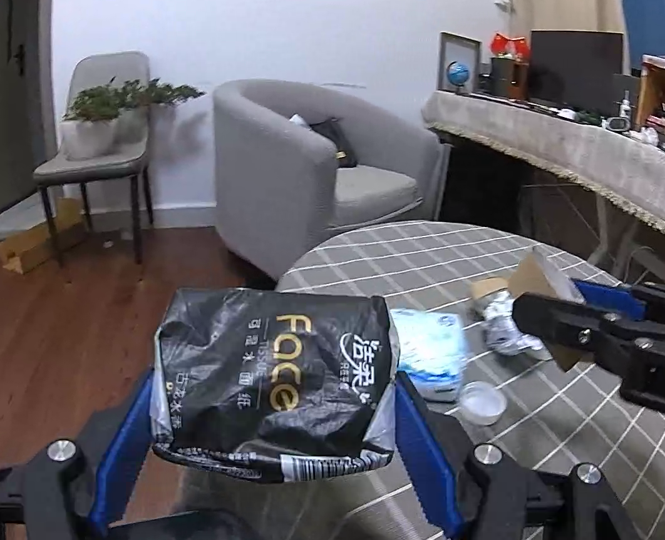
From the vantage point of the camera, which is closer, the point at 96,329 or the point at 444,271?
the point at 444,271

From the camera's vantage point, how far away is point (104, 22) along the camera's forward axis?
3.768ft

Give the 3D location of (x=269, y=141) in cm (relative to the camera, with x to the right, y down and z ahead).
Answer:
(-15.8, -33.8, 96.3)

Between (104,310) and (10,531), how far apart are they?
0.775 meters

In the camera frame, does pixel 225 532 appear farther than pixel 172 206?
No

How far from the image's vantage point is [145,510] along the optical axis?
0.557 m

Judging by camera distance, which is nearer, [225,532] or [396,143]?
[225,532]

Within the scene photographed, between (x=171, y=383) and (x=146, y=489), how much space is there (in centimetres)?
71.0

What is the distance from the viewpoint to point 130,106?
1.160m

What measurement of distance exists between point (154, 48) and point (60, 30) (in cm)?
46.5

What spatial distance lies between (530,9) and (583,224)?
1.098 meters

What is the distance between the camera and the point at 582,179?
0.944 m

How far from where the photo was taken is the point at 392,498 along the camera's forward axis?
16.6cm

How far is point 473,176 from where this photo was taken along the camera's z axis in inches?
64.71

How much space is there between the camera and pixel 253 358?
0.348ft

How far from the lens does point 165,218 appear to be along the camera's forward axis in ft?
5.321

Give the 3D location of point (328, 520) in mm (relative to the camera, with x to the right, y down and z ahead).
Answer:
(3, 137, 179)

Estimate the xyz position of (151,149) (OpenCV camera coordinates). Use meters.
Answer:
(-0.764, -0.531, 1.472)

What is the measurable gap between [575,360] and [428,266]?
0.858 feet

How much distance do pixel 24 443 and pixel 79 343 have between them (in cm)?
37.7

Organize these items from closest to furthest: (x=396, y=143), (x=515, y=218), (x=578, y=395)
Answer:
(x=578, y=395) → (x=396, y=143) → (x=515, y=218)

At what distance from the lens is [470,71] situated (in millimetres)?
1646

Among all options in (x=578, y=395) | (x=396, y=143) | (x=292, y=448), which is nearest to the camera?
(x=292, y=448)
